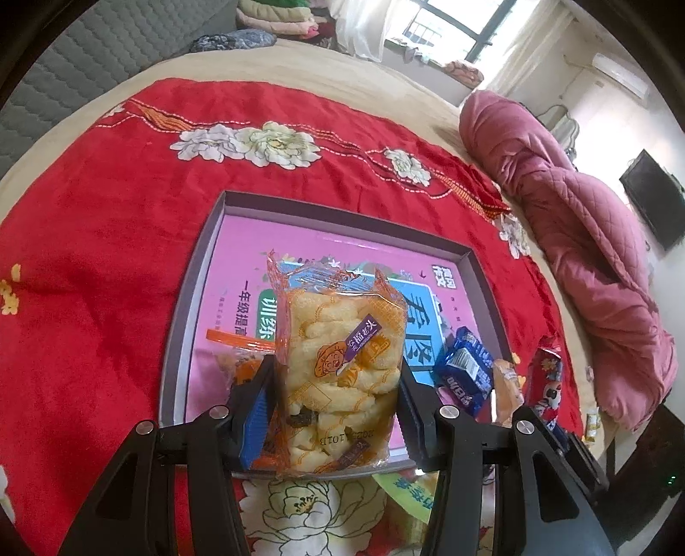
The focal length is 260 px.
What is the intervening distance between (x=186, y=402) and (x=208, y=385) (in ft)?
0.068

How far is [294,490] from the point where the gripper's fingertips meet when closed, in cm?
9.9

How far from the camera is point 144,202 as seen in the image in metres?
0.200

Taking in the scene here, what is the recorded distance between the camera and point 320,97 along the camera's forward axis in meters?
0.451

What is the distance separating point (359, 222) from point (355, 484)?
238 mm

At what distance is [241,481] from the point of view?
0.411ft

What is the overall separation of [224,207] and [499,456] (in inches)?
10.54

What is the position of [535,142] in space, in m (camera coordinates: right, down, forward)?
(0.549, -0.417, 0.484)

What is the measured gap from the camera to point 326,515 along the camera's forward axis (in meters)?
0.133

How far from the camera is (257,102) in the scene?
363 millimetres

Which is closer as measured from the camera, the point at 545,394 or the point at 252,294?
the point at 545,394

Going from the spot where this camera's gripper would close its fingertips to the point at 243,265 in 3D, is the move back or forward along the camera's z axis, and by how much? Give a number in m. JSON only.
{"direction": "forward", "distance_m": 0.085}

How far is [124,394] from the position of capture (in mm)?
128

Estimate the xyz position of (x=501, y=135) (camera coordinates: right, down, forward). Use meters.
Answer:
(0.438, -0.421, 0.512)

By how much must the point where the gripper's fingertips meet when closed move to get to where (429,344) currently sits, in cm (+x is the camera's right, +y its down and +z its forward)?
(8.8, 1.5, 10.8)

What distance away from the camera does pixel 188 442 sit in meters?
0.059

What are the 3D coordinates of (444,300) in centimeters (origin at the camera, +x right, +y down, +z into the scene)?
(11.9, 0.9, 27.8)

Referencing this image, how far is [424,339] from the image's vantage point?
0.240 meters

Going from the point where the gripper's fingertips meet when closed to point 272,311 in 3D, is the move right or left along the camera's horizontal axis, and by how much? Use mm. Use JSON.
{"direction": "left", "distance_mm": 50}

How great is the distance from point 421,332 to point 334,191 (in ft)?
0.631

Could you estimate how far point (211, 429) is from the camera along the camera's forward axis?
0.066 m

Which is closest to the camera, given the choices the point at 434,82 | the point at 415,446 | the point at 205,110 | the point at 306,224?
the point at 415,446

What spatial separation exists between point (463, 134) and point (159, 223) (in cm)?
81.8

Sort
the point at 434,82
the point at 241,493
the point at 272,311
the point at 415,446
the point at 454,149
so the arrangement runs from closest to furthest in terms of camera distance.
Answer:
1. the point at 415,446
2. the point at 241,493
3. the point at 272,311
4. the point at 454,149
5. the point at 434,82

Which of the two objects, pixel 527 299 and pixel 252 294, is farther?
pixel 527 299

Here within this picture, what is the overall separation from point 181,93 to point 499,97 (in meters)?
0.831

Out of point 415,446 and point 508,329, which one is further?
point 508,329
